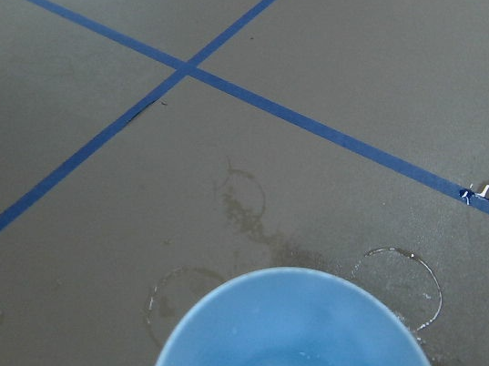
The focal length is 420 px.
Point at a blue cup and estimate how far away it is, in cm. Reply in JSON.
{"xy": [285, 331], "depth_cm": 16.0}
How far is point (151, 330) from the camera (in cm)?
20.2
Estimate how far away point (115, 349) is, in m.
0.198
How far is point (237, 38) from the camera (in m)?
0.334
